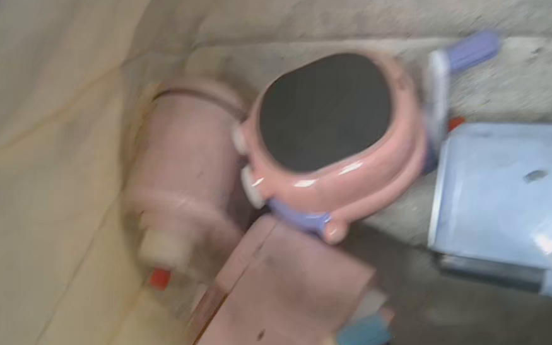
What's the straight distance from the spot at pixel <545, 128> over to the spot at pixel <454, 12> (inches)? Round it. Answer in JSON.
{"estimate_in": 3}
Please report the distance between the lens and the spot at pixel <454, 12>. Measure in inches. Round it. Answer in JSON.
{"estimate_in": 9}
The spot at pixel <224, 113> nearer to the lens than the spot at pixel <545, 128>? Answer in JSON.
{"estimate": false}
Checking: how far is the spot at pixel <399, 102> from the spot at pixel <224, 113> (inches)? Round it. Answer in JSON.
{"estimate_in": 3}
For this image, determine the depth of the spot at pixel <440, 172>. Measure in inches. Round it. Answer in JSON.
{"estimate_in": 8}
